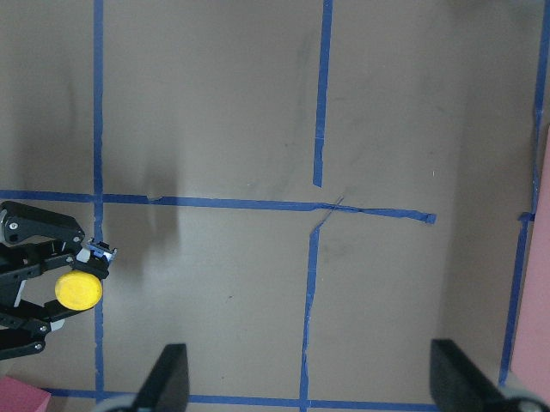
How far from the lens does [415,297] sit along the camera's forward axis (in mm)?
463

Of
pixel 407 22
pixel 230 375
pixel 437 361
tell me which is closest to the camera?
pixel 437 361

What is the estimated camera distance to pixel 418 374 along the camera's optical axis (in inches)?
18.71

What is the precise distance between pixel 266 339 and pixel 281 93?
0.28 metres

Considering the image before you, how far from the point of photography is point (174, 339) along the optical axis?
1.532 feet

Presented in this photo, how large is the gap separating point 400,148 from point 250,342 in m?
0.28

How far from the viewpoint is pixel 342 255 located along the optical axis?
17.93 inches

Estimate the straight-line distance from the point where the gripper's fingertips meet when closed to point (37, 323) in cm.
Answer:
27.7

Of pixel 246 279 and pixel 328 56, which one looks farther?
pixel 246 279

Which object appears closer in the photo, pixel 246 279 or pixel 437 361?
pixel 437 361

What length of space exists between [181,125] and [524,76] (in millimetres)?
376

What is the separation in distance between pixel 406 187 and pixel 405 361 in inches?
8.18

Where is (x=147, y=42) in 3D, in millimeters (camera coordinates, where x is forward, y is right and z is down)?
(422, -137, -175)

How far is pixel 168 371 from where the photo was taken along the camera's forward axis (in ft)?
0.41

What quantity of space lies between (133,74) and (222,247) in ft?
0.69

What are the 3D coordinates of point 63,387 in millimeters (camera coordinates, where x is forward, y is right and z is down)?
(474, -255, 215)

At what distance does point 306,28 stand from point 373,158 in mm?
156

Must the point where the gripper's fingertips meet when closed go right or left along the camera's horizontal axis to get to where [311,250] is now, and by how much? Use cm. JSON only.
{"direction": "right", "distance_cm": 2.8}

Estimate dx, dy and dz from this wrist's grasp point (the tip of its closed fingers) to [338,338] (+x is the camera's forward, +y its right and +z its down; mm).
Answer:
(308, 60, 96)

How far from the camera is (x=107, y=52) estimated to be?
42.4cm

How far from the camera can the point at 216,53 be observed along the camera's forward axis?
1.393 ft

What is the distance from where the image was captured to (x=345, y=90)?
0.43m

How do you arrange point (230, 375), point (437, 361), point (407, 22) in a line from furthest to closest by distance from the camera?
1. point (230, 375)
2. point (407, 22)
3. point (437, 361)

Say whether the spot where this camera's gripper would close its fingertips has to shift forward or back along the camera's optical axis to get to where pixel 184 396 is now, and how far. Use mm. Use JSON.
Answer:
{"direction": "back", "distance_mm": 19}

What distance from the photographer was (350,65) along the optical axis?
42.7 centimetres

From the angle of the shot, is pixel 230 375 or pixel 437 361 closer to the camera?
pixel 437 361

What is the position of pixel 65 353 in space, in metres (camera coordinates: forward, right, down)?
(0.469, -0.248, 0.172)
